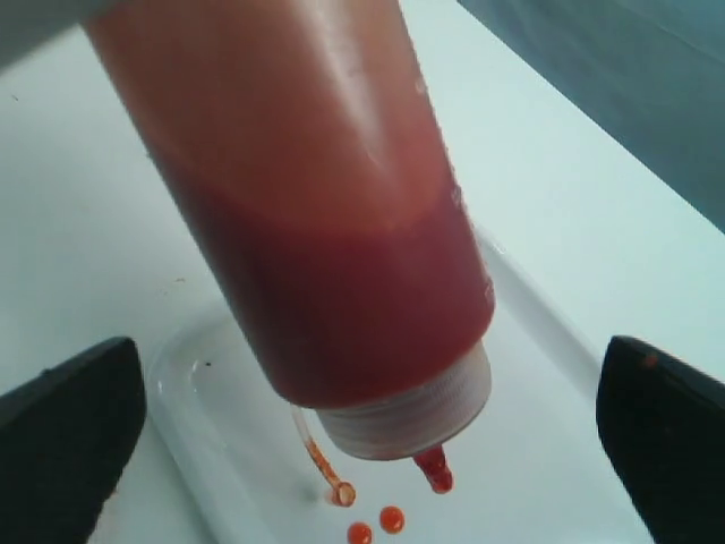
lateral move to align with the bottle ... 1.5 cm to the left.
approach-axis distance from fingertips to the white tray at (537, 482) ... 10.8 cm.
the white tray left or right of hand ... Right.
up/down move to align with the white tray (tool frame) ... 12.1 cm down.
depth to the bottle ... 9.2 cm.
